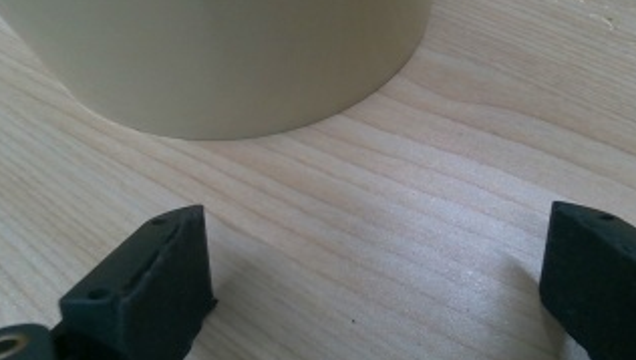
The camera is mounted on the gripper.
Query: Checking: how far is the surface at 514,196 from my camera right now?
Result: From the viewpoint of this photo, the surface at 514,196 is 4.4 in away.
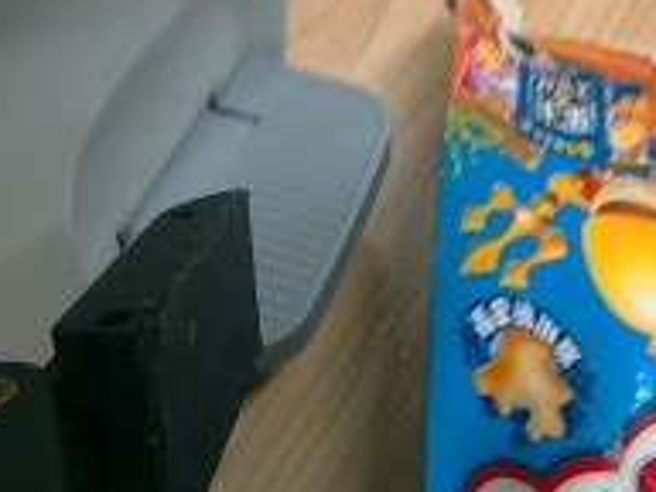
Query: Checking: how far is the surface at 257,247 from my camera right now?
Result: From the viewpoint of this photo, the surface at 257,247 is 5.7 in away.
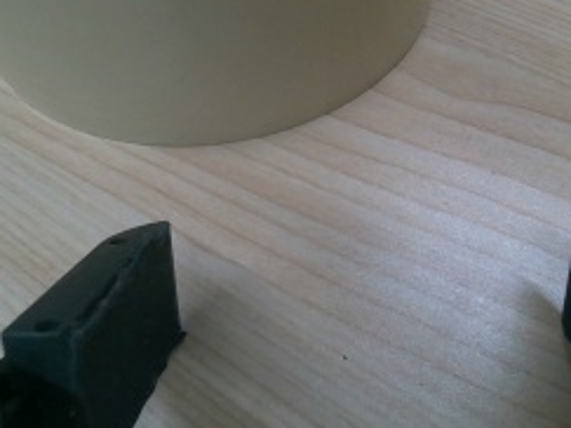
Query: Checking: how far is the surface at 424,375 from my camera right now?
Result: From the viewpoint of this photo, the surface at 424,375 is 3.7 in away.
